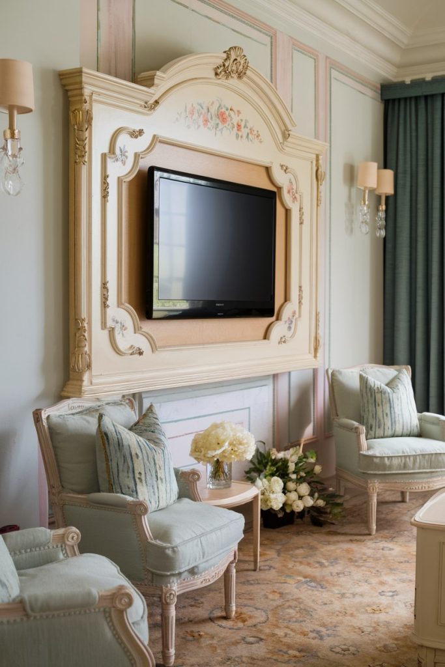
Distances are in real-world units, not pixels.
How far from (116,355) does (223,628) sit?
1.24m

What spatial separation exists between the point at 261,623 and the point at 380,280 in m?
3.44

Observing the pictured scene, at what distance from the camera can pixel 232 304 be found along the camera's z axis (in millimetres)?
4094

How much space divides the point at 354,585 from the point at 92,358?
1579 millimetres

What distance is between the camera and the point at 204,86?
3.85 m

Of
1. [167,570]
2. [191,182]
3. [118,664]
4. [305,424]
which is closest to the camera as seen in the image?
[118,664]

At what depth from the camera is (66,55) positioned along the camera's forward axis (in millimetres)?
3172

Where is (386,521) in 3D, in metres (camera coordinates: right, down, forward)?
(0.97, 1.11, 4.44)

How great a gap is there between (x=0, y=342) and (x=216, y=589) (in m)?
1.46

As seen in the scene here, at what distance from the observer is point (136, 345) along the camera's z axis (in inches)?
138

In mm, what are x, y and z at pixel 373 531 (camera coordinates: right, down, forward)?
(839, 1102, 4184)

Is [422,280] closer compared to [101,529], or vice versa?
[101,529]

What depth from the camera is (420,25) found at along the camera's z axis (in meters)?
5.40

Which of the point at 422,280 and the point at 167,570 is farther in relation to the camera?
the point at 422,280

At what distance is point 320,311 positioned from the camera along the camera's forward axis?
5.04 meters

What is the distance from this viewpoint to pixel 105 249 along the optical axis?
3314 mm

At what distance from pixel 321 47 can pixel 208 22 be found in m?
1.25

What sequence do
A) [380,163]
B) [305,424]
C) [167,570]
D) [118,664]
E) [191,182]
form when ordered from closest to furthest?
1. [118,664]
2. [167,570]
3. [191,182]
4. [305,424]
5. [380,163]

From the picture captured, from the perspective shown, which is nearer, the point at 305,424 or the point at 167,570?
the point at 167,570

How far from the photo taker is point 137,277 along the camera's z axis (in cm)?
354

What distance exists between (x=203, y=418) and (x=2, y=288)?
1.45 m

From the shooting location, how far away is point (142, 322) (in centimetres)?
357

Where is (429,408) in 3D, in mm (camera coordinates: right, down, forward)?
(1551, 565, 5660)
